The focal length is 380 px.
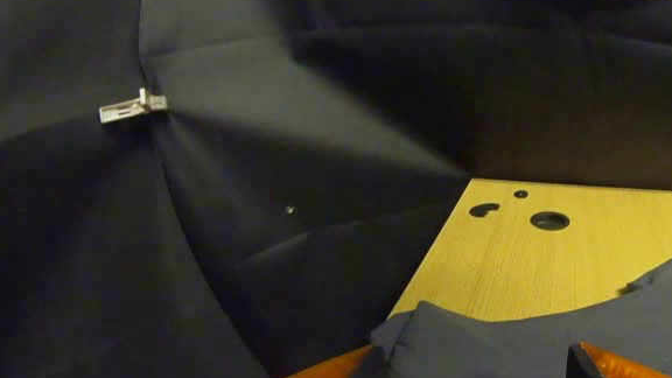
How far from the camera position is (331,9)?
490 mm

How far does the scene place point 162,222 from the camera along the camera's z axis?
1.666 ft

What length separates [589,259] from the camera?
33.9 cm

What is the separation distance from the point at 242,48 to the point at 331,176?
0.268 meters

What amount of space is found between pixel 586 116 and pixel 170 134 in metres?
0.601

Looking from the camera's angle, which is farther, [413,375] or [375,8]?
[375,8]

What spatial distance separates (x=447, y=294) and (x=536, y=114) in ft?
1.053

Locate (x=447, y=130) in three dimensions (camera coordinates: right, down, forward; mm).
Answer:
(170, -105, 555)

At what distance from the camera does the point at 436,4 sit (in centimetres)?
42.3

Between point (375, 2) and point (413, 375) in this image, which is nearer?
point (413, 375)

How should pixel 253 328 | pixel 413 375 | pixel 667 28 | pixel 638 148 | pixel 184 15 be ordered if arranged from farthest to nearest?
pixel 253 328 > pixel 184 15 > pixel 638 148 > pixel 667 28 > pixel 413 375

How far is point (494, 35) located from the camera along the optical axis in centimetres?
41.6

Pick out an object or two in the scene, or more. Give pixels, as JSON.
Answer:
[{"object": "metal clip", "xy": [132, 106]}]

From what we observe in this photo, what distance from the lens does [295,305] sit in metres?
0.599

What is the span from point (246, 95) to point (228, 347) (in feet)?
1.397

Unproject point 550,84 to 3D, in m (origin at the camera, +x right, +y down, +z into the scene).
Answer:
(0.278, -0.165, 0.423)

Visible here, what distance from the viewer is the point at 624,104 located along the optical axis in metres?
0.380

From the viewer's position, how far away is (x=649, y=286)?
0.247 metres
